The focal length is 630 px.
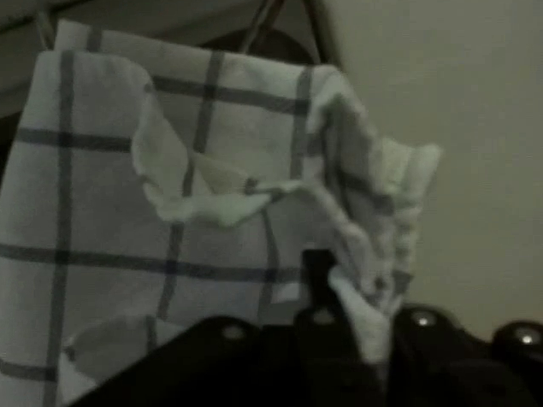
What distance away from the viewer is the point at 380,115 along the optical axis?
11.81 inches

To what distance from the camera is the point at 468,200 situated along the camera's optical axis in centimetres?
32.4

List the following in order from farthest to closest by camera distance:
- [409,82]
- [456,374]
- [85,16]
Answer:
[409,82] > [85,16] > [456,374]

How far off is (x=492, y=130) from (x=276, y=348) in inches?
8.93

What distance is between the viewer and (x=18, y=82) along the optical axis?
0.862 feet

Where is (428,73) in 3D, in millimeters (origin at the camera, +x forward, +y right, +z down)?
(299, 72, -60)

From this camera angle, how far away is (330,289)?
0.475ft

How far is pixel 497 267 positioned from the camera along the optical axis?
33.9cm

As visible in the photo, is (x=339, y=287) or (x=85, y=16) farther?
(x=85, y=16)

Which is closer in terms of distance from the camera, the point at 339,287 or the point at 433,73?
the point at 339,287

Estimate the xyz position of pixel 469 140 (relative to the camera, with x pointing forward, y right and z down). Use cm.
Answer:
(31.5, 9.5, -3.0)

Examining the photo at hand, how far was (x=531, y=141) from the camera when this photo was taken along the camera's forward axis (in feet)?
1.057

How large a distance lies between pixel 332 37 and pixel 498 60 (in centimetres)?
8.3

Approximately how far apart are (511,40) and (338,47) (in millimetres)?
83

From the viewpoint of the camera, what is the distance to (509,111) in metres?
0.315

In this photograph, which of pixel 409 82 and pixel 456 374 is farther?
pixel 409 82

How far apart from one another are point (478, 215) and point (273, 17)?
159mm

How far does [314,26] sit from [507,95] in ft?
0.337

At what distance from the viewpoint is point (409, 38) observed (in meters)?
0.292

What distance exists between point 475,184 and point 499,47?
66mm

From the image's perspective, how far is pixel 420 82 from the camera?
0.983ft

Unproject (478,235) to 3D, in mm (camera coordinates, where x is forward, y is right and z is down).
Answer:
(331, 106, 17)

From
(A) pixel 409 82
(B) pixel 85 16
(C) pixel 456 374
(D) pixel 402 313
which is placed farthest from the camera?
(A) pixel 409 82
